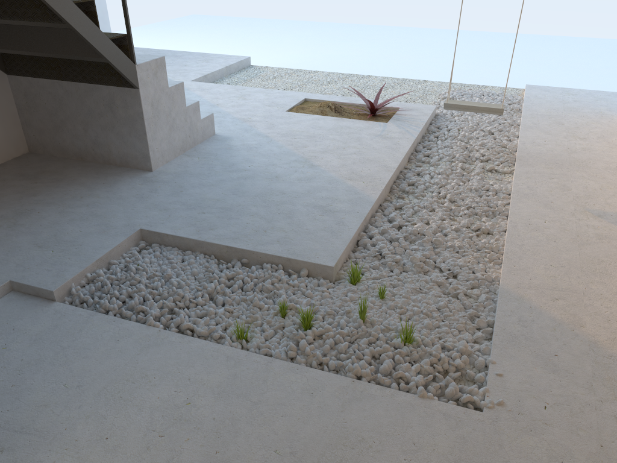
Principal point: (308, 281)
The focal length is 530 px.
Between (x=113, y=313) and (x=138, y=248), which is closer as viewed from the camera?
(x=113, y=313)

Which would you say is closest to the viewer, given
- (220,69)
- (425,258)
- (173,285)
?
(173,285)

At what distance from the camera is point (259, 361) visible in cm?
224

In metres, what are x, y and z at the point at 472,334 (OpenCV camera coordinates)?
(0.76, 0.25, 2.48)

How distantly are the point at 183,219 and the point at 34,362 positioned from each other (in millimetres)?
1282

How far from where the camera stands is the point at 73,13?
2913mm

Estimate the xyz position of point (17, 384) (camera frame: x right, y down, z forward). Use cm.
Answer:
(-116, 41, 212)

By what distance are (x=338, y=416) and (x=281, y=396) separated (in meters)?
0.24

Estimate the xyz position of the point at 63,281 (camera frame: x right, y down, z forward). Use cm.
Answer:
(-122, 0, 264)

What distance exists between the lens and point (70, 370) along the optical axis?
86.2 inches

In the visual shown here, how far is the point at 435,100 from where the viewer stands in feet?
19.3

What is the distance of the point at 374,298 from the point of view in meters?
2.68

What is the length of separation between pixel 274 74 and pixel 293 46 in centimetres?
606

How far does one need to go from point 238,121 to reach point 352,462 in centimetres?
382

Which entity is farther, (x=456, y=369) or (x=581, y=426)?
(x=456, y=369)

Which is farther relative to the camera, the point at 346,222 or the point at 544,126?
the point at 544,126

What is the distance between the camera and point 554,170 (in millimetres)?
4106

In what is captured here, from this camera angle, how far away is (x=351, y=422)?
6.45 ft

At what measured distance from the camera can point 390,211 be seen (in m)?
3.51

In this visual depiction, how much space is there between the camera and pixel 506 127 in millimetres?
5123

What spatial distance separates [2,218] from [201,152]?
5.10 ft

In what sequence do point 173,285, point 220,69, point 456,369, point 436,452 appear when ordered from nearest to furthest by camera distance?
point 436,452
point 456,369
point 173,285
point 220,69

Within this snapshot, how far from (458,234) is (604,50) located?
39.4 ft
